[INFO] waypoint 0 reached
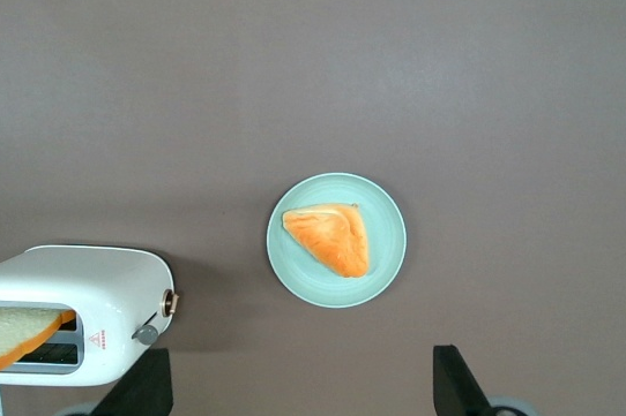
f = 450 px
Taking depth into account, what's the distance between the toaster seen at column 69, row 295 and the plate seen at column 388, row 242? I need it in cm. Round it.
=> 41 cm.
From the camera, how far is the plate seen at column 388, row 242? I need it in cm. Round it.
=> 65 cm.
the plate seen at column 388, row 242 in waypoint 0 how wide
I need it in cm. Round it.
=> 20 cm.
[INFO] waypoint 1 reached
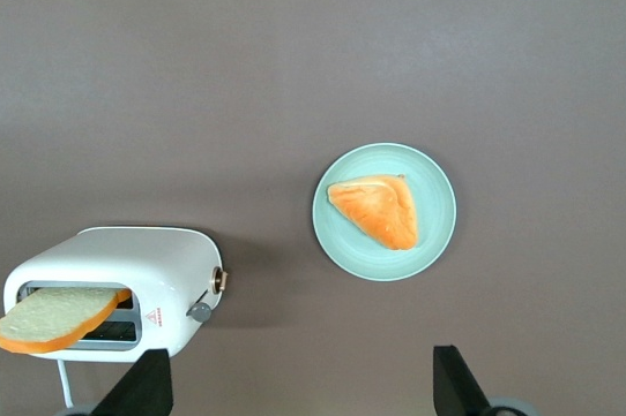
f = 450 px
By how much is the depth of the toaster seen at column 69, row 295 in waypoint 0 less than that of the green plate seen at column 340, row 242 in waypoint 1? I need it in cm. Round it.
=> 14 cm.
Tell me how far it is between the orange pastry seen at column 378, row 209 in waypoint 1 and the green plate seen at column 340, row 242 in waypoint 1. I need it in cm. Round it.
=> 8 cm.
